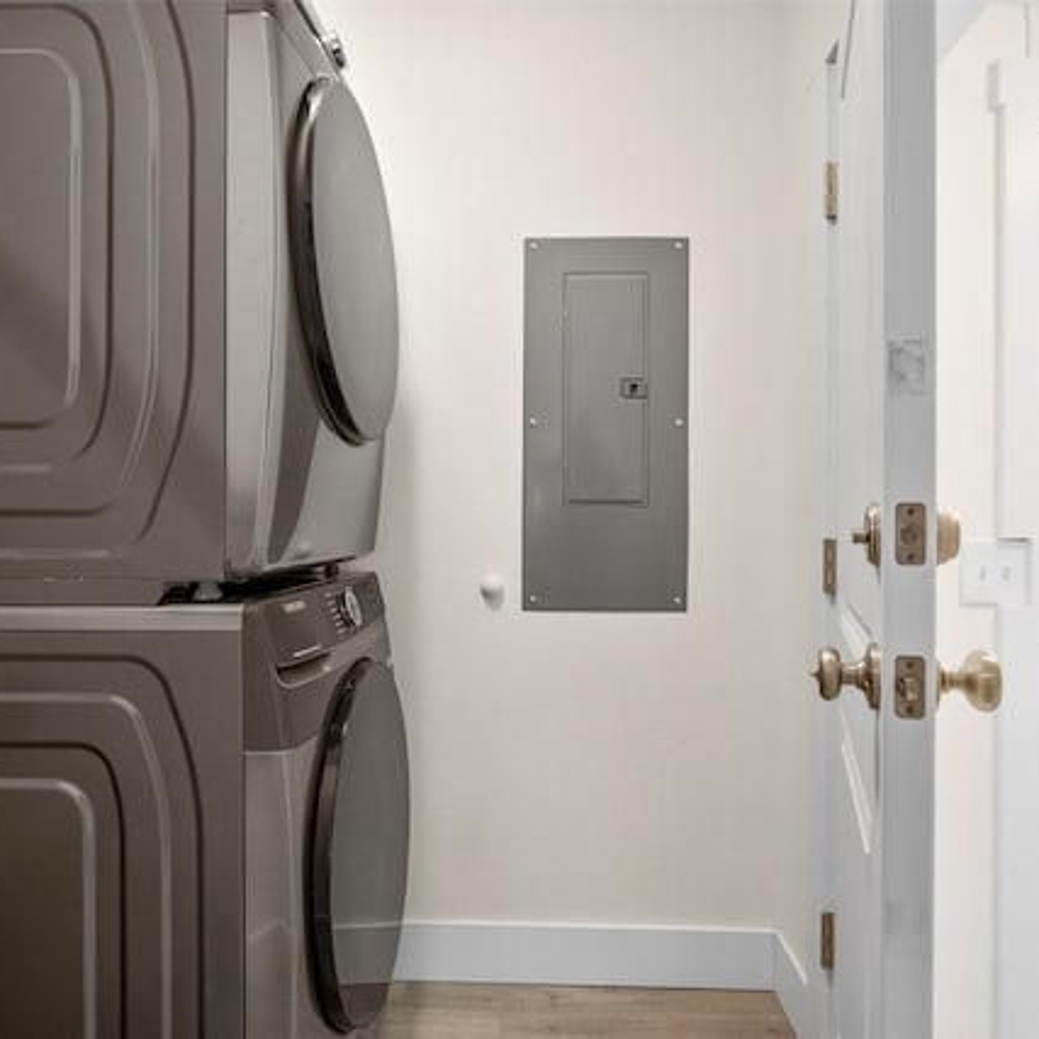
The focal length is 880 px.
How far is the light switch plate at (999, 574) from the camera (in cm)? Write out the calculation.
Edge pixels: (959, 574), (1030, 574)
True size: about 14.9 cm
Size in pixels = 1030 - 959 = 71 px
Depth = focal length * true size / size in pixels = 880 * 14.9 / 71 = 184.7 cm
